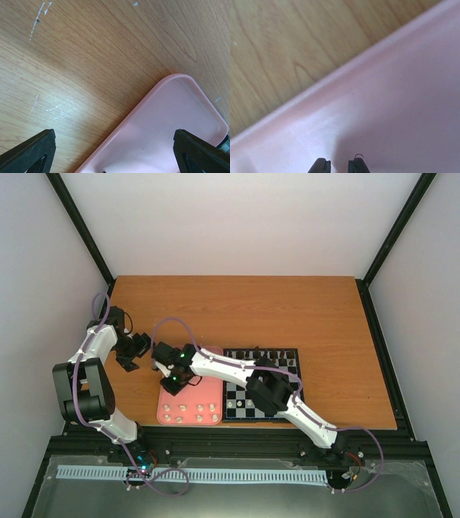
estimated depth of the tray floor at (x=429, y=97): 9.1 cm
sensor-to-spot at (x=341, y=5) distance: 9.9 cm
range to the spot at (x=283, y=64): 10.9 cm
the spot at (x=344, y=141) observed depth: 10.2 cm
the spot at (x=414, y=46) distance from lens: 8.8 cm
